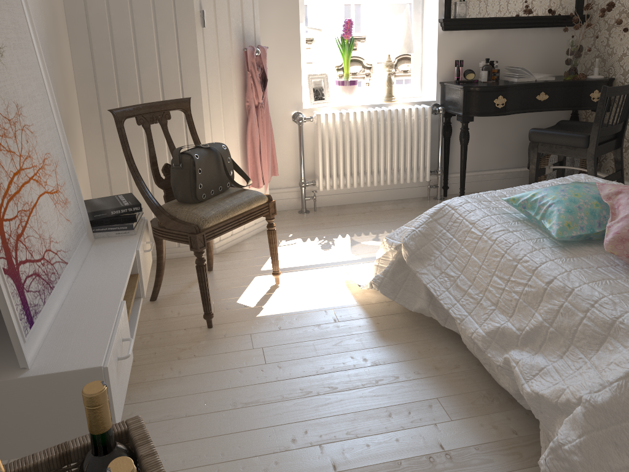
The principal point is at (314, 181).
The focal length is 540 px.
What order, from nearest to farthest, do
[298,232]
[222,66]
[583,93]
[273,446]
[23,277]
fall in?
1. [23,277]
2. [273,446]
3. [222,66]
4. [298,232]
5. [583,93]

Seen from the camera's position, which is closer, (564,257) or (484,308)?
(564,257)

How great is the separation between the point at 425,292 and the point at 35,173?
56.9 inches

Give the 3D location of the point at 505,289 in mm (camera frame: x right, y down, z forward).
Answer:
(602, 340, 1711)

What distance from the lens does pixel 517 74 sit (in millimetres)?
3591

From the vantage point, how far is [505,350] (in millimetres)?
1620

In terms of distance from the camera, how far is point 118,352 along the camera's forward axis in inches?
55.9

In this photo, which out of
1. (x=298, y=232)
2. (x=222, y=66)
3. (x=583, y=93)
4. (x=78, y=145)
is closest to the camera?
(x=78, y=145)

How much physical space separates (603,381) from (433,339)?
97cm

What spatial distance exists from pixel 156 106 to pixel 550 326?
188 centimetres

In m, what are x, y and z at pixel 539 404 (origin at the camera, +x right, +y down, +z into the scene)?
(0.57, 0.56, 1.37)

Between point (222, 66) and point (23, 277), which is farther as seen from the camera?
point (222, 66)

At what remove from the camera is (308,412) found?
5.71 ft

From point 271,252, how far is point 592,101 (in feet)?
7.92

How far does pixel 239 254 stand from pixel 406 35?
181cm

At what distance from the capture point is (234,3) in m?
2.96

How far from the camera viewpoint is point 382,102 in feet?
12.4

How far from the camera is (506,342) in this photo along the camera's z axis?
1.62 metres

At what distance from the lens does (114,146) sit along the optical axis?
2.80 metres

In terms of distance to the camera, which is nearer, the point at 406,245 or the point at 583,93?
the point at 406,245

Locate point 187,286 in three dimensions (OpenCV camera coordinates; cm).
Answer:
(-62, 51, 265)

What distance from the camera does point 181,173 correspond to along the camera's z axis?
228 centimetres

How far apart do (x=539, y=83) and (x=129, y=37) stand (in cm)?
252
